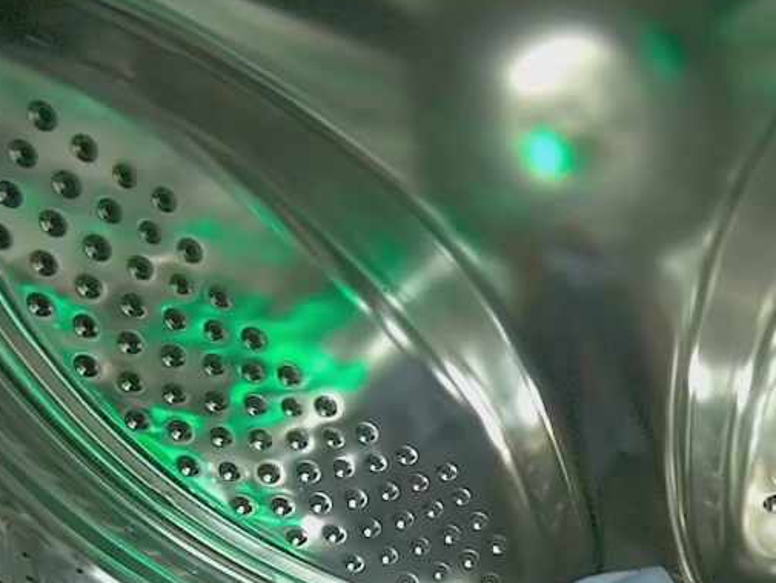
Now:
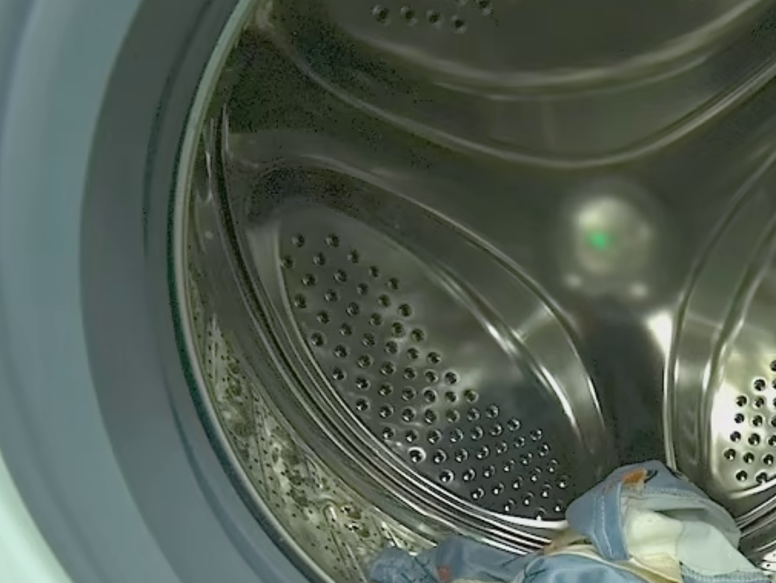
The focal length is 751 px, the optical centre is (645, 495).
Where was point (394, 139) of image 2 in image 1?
out of view
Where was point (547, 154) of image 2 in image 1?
out of view
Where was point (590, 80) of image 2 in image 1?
out of view
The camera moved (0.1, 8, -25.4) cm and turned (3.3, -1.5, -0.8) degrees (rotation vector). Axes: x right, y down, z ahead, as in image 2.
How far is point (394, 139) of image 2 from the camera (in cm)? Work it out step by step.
Match in image 1: out of view, so can't triangulate
Estimated depth ≈ 41.5 cm
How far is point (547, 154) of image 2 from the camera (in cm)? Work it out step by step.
Match in image 1: out of view, so can't triangulate
Estimated depth ≈ 44.1 cm
